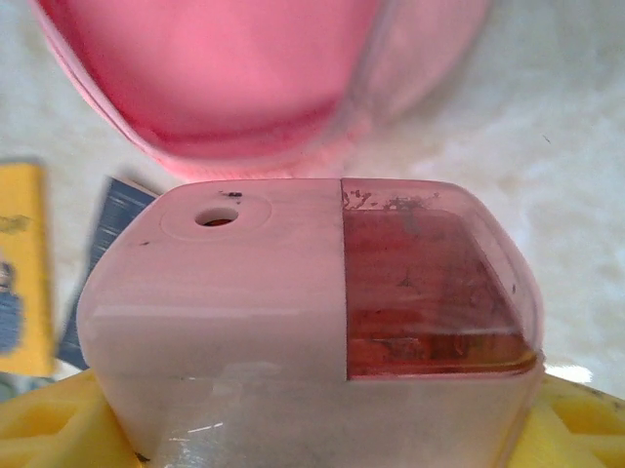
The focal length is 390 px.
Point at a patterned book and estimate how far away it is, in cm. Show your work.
Position in the image: (26, 336)
Edges: (27, 161), (27, 374)
Size in the image = 374 - 161 = 213 px
Real size ≈ 21.3 cm
Distance = focal length * real size / size in the image = 390 * 21.3 / 213 = 39.0 cm
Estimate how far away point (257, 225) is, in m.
0.078
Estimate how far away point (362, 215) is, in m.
0.085
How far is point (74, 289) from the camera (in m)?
0.371
